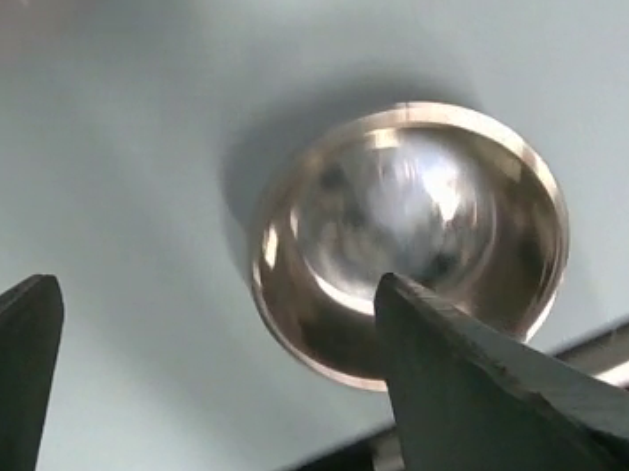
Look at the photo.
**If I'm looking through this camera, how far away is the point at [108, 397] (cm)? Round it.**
33 centimetres

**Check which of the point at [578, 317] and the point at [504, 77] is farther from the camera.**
The point at [578, 317]

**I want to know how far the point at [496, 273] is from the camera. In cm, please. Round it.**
29 centimetres

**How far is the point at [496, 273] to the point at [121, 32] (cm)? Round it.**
18 centimetres

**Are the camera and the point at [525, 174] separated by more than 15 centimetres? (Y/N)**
Y

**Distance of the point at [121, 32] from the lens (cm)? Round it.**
26 centimetres

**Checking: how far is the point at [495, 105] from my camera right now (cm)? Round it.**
28 centimetres

